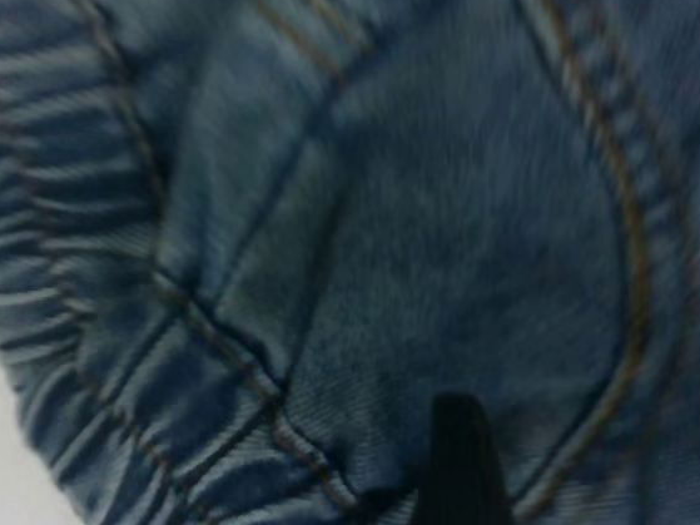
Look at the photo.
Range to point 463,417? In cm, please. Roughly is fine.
12 centimeters
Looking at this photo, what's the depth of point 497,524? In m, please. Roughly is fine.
0.09 meters
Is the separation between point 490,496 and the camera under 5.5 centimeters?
nope
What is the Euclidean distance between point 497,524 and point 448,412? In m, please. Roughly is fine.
0.03 meters
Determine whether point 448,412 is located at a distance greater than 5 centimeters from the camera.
yep
